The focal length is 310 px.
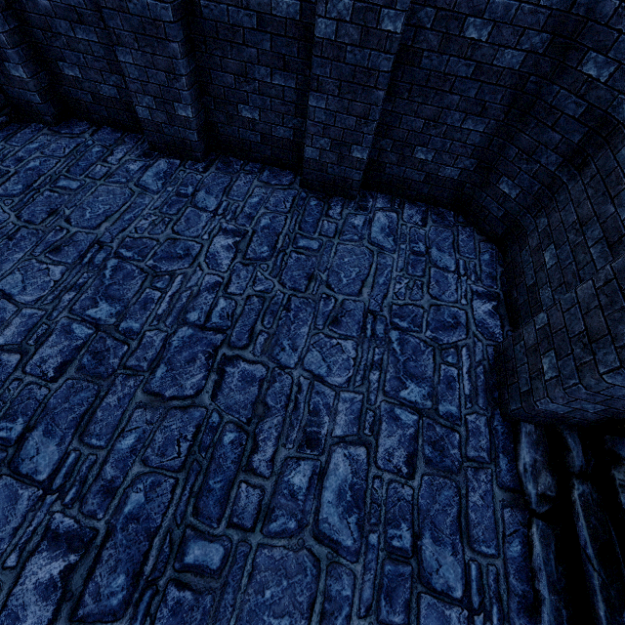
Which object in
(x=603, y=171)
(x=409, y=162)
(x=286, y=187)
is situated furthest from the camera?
(x=286, y=187)

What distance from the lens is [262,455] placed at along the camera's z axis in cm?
313

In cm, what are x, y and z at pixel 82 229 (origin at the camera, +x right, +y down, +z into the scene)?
(-325, -118, 442)

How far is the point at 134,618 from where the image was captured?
2.43m

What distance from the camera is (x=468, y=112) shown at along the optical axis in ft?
14.1

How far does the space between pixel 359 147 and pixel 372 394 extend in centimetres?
353

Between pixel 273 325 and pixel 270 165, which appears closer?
pixel 273 325

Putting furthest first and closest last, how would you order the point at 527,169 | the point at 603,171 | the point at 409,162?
the point at 409,162 > the point at 527,169 > the point at 603,171

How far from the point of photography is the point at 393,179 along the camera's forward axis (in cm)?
532

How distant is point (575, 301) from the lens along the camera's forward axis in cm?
295

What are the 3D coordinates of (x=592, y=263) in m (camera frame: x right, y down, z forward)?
(2.91, -0.51, 3.25)

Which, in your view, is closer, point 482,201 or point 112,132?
point 482,201

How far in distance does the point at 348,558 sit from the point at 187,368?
244 centimetres

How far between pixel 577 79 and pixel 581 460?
4.14 meters

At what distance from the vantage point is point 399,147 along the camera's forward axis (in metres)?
4.88

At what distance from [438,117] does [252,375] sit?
14.3 feet

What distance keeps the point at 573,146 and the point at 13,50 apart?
7914 mm

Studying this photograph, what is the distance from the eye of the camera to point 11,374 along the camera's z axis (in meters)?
3.28

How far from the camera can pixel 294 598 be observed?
8.51ft

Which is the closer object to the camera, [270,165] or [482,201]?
[482,201]

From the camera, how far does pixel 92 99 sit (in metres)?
5.37

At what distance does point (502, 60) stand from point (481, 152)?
1.14 metres

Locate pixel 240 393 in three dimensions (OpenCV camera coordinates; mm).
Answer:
(-790, 887, 3439)
